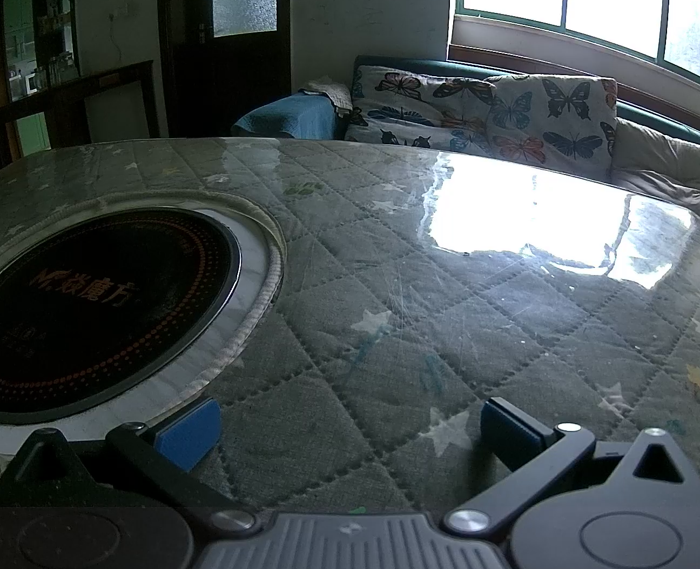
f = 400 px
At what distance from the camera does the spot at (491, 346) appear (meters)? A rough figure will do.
0.19 meters
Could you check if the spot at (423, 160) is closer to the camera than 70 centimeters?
Yep
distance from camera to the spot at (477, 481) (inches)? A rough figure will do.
5 inches
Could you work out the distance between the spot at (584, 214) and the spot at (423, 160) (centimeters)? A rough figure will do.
18 centimeters
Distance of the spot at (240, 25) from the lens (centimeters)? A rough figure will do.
208 centimeters
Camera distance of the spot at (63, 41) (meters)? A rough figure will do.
2.16 meters
